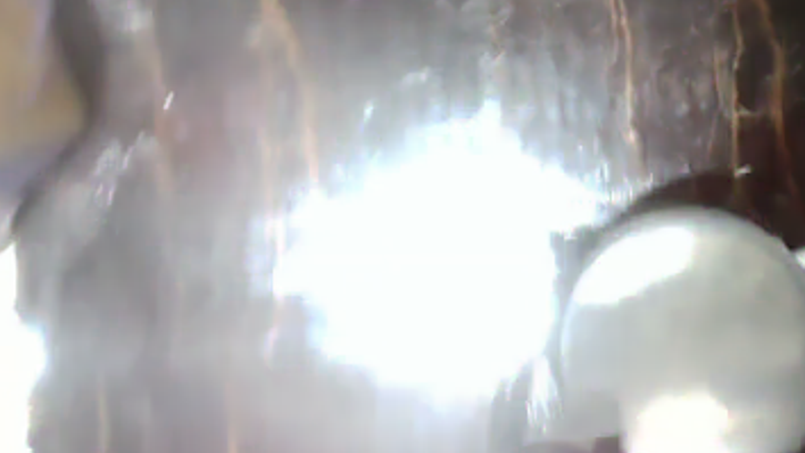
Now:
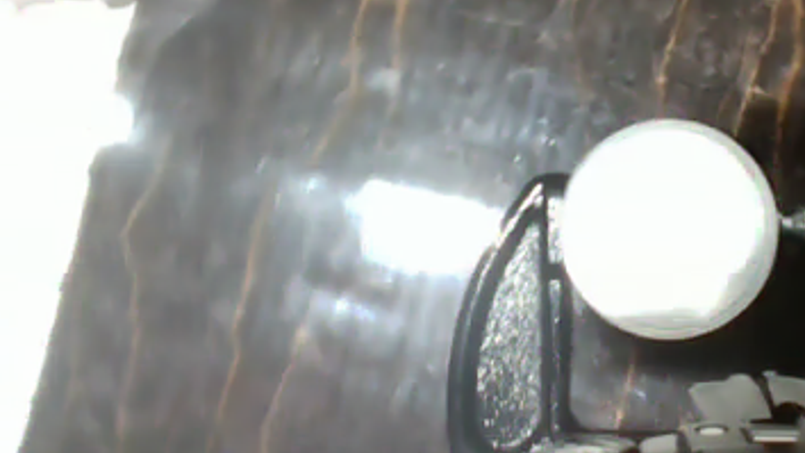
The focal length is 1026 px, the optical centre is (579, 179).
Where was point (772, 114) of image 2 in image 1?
[770, 133]
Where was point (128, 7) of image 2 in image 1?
[8, 249]
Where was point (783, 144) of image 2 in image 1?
[793, 161]
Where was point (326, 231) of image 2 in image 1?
[312, 435]
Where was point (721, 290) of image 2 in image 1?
[780, 402]
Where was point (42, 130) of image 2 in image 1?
out of view
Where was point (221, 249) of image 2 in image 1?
out of view
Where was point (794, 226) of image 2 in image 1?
out of view
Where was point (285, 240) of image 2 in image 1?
out of view
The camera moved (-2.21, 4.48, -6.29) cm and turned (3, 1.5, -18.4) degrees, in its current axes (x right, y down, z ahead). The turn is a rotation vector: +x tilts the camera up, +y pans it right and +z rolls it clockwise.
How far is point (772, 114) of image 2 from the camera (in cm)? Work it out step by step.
In image 1: (770, 133)
Lens distortion: small
Corrected for the turn = (770, 133) rotated by (-3, -1.5, 18.4) degrees = (739, 244)
Shift in y = 244 - 114 = 130 px
Pixels from centre = 244 - 179 = 65 px
Depth = (focal length · move down - pixels from centre · move ahead) / shift = (1026 · 4.48 - 65 · (-6.29)) / 130 = (4596.48 - (-408.85)) / 130 = 5005.33 / 130 = 38.5 cm
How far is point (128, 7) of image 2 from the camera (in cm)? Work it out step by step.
In image 1: (8, 249)
Lens distortion: small
Corrected for the turn = (8, 249) rotated by (-3, -1.5, 18.4) degrees = (-29, 112)
Shift in x = -29 - 128 = -157 px
Pixels from centre = -29 - 579 = -608 px
Depth = (focal length · move right - pixels from centre · move ahead) / shift = (1026 · (-2.21) - (-608) · (-6.29)) / (-157) = (-2267.46 - 3824.32) / (-157) = -6091.78 / (-157) = 38.8 cm
